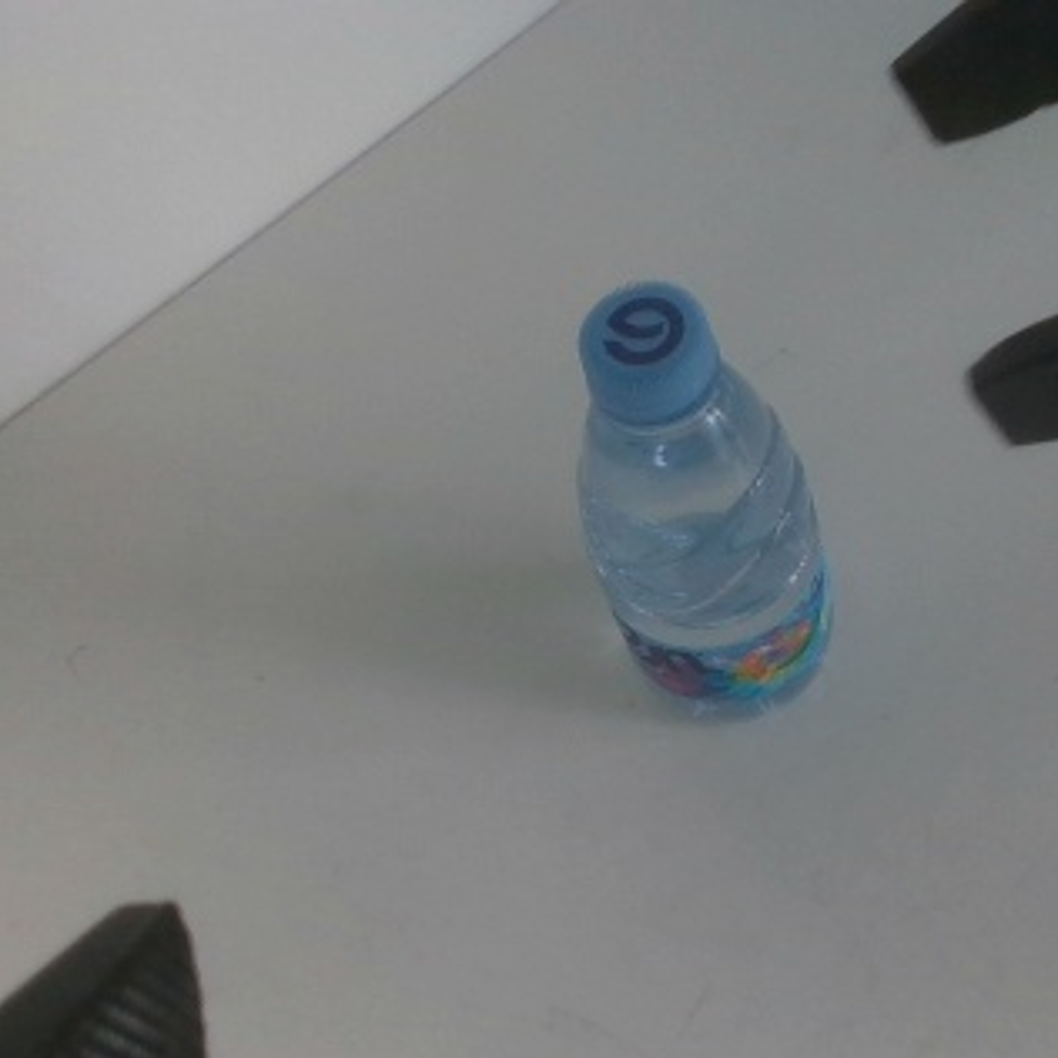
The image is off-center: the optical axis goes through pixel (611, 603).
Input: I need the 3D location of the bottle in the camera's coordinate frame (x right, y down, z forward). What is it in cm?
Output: (2.0, -3.1, 37.0)
